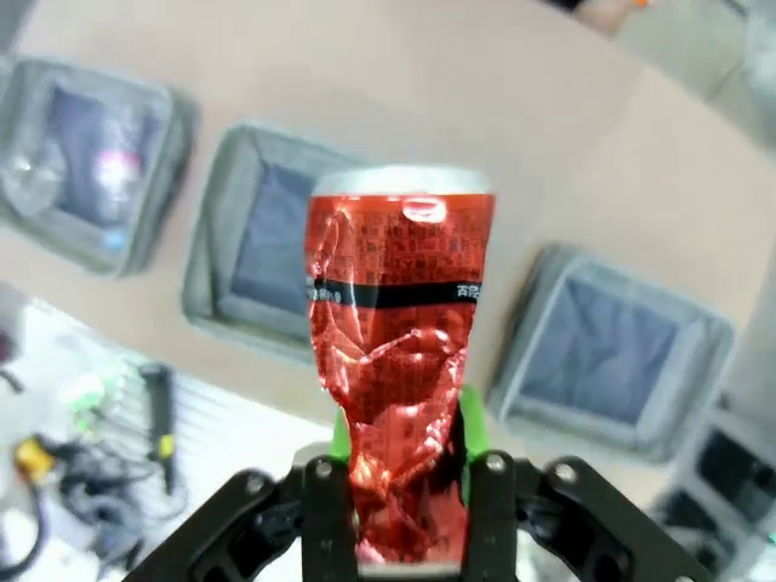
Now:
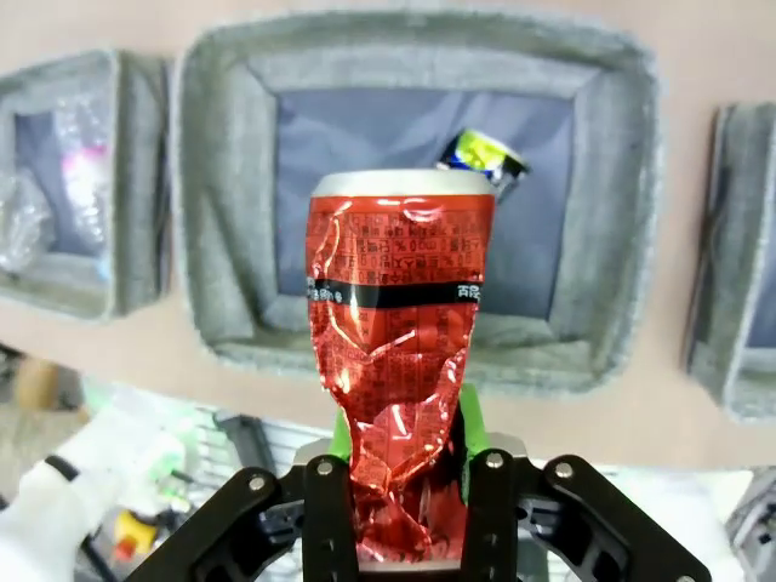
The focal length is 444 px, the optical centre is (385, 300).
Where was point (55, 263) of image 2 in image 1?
[59, 218]
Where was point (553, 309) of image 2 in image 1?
hidden
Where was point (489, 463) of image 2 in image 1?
on the gripper
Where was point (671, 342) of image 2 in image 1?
[476, 385]
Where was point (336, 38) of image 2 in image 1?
[316, 148]
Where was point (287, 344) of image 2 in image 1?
[235, 325]
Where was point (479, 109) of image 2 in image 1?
hidden
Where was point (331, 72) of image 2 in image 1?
[305, 163]
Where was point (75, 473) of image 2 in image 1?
[22, 388]
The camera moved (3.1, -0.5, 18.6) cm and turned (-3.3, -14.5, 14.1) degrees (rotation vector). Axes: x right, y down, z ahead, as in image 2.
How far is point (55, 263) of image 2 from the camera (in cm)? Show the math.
Match in image 1: (59, 218)
Lens distortion: too large to triangulate
Depth by eye ~ 38.4 cm
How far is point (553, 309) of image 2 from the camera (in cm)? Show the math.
Match in image 1: hidden, so can't triangulate
Depth by eye ~ 30.5 cm
